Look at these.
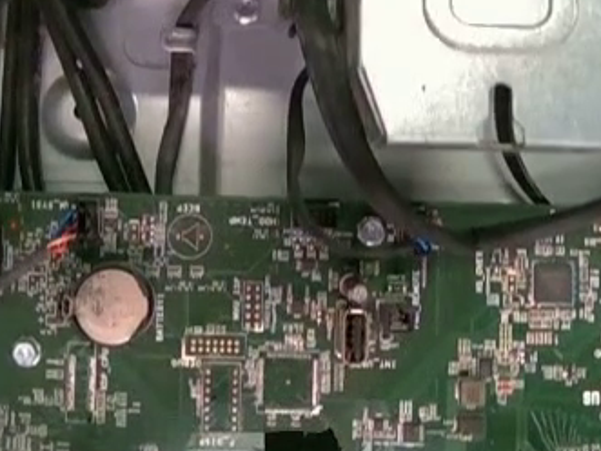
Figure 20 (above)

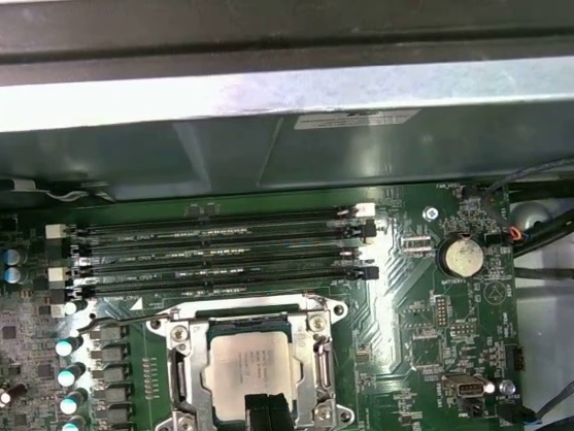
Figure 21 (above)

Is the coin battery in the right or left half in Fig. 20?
Left.
